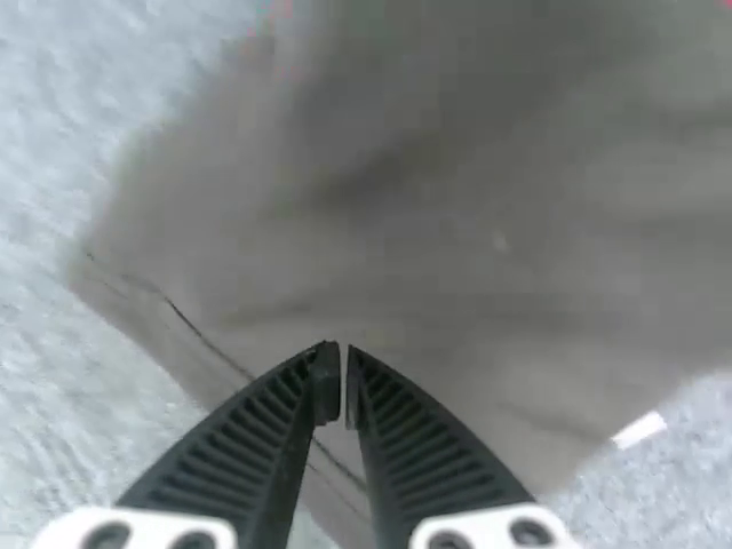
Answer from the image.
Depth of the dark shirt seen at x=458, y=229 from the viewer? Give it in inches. 7.5 inches
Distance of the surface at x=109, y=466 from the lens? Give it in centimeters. 23.1 centimeters
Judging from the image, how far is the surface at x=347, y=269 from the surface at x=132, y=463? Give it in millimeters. 136 millimeters
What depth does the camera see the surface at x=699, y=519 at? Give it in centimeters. 24.7 centimeters
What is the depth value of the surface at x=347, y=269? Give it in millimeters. 194 millimeters
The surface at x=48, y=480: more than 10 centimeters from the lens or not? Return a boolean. true
